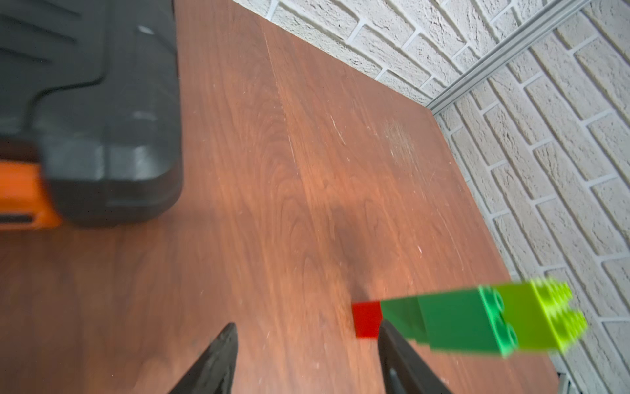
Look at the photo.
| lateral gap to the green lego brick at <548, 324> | 0.12m to the right |
